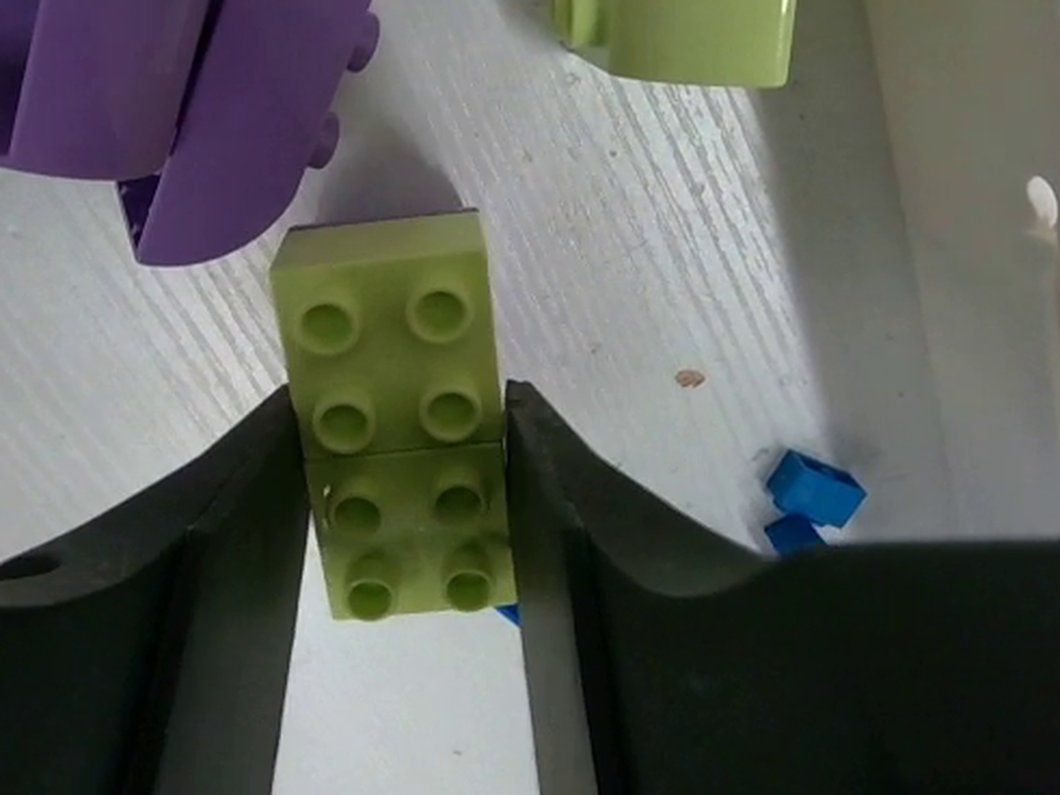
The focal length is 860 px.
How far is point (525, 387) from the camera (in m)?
0.14
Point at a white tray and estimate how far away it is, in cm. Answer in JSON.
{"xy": [987, 135], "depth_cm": 11.5}
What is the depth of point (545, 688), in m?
0.09
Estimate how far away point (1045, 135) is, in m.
0.10
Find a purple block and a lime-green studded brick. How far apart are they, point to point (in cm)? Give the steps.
Purple block: at (113, 27), depth ≈ 9.4 cm
Lime-green studded brick: at (393, 351), depth ≈ 12.4 cm
Gap across the image ≈ 4.8 cm
Depth gap = 12.4 - 9.4 = 3.0 cm
Distance = √(gap across the image² + depth gap²) = √(4.8² + 3.0²) = 5.7 cm
